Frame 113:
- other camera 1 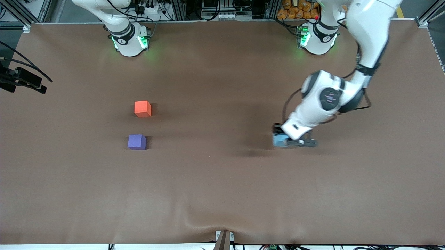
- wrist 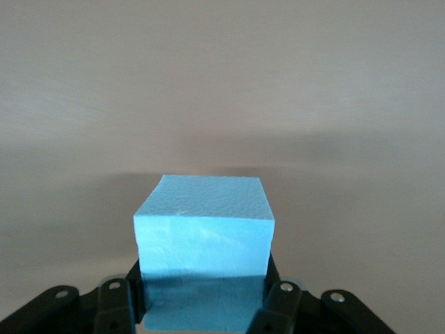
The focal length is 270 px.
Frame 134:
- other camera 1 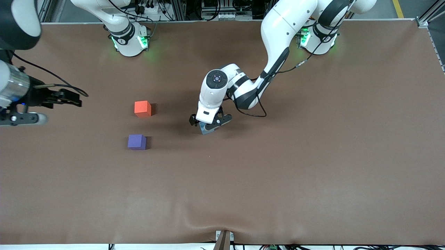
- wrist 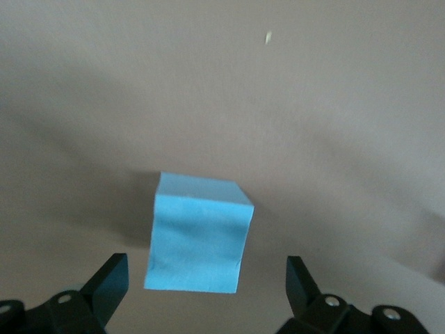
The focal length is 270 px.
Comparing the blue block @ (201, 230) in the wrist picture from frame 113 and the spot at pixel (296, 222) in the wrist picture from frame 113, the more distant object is the spot at pixel (296, 222) in the wrist picture from frame 113.
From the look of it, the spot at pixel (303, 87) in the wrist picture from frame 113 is 26.1cm from the camera.
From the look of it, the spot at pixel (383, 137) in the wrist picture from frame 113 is 28.3cm from the camera.
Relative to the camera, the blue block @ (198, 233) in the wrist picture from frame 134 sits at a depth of 15.5cm.
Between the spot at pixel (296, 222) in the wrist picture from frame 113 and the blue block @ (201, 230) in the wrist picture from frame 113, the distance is 19.0cm.
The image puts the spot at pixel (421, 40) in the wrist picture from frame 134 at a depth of 21.8cm.
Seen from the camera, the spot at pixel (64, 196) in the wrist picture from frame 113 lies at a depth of 24.1cm.
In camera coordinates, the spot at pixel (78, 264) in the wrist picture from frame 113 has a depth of 25.2cm.
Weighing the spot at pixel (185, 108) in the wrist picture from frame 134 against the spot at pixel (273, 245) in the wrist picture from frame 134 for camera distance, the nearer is the spot at pixel (185, 108) in the wrist picture from frame 134.
